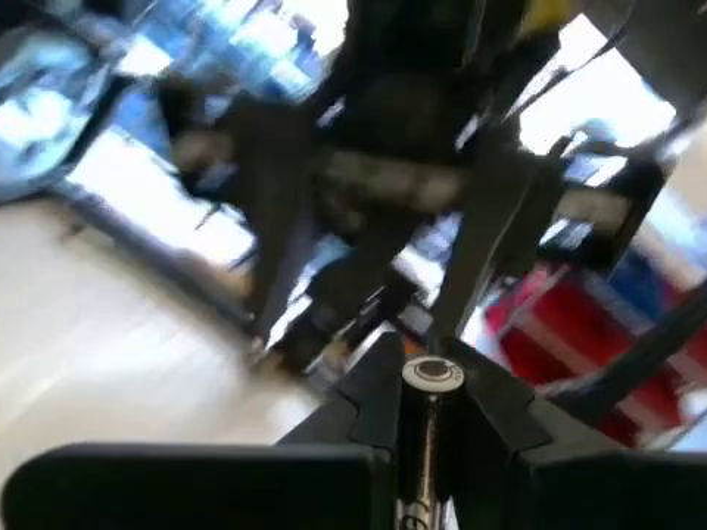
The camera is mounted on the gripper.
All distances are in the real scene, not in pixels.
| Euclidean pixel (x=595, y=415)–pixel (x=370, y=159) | 60.2 cm |
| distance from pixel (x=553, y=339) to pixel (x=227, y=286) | 189.9 cm |
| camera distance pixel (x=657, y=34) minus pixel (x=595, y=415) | 220.9 cm |
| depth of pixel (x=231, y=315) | 61.3 cm |
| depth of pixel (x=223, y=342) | 57.4 cm |
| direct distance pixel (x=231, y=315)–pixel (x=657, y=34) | 332.4 cm |
